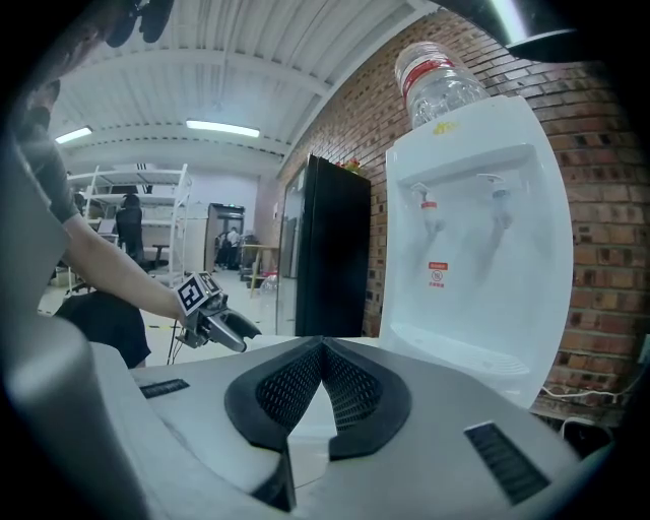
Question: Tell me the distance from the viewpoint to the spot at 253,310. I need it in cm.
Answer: Roughly 172.8 centimetres from the viewpoint.

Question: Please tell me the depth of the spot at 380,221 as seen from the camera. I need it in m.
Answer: Approximately 0.795 metres.

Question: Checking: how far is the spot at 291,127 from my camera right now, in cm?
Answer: Close to 225.2 centimetres.

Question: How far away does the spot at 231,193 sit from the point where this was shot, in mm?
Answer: 3384 millimetres or so.

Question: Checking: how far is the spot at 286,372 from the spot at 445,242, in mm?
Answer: About 295 millimetres, straight-line.

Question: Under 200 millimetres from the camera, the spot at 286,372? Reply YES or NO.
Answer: YES

